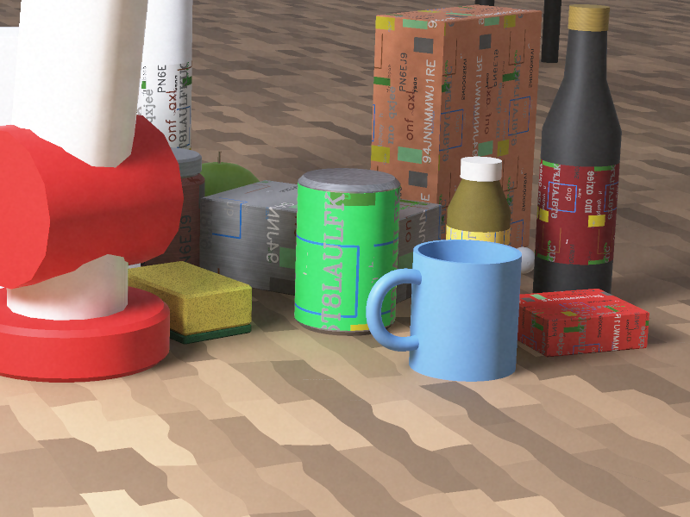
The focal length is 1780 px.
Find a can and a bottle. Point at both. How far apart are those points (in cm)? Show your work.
Can: at (344, 247), depth ≈ 125.9 cm
Bottle: at (579, 166), depth ≈ 132.6 cm
Offset across the image ≈ 18.5 cm
Depth offset = 132.6 - 125.9 = 6.7 cm
Distance = √(offset across the image² + depth offset²) = √(18.5² + 6.7²) = 19.7 cm
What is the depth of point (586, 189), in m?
1.329
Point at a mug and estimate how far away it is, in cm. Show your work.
Position in the image: (456, 309)
Edges: (367, 305), (517, 313)
Span in pixels = √((517 - 367)² + (313 - 305)²) = 150 px
True span ≈ 10.2 cm
Distance = focal length × true span / span in pixels = 1780 × 10.2 / 150 = 121.0 cm
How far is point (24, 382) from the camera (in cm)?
114.7
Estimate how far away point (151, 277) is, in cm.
128.5
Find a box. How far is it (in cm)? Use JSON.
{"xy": [457, 102], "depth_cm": 144.5}
